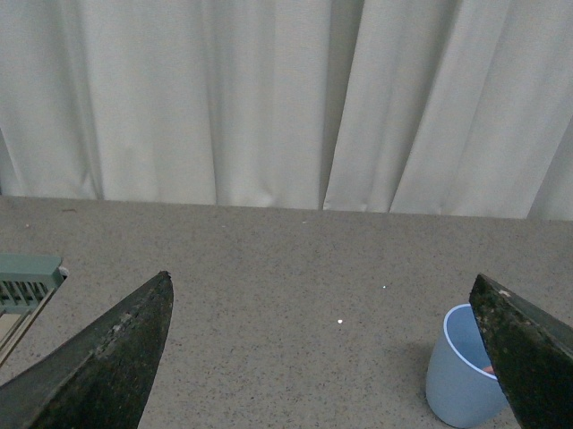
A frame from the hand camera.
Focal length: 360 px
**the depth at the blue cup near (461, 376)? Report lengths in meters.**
approx. 0.301 m

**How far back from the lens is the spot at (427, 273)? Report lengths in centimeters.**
approx. 53.6 cm

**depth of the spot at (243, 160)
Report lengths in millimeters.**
approx. 616 mm

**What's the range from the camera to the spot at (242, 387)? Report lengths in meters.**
approx. 0.368 m

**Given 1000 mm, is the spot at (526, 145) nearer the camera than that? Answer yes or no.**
yes

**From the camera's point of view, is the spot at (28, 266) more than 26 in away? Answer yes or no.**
no

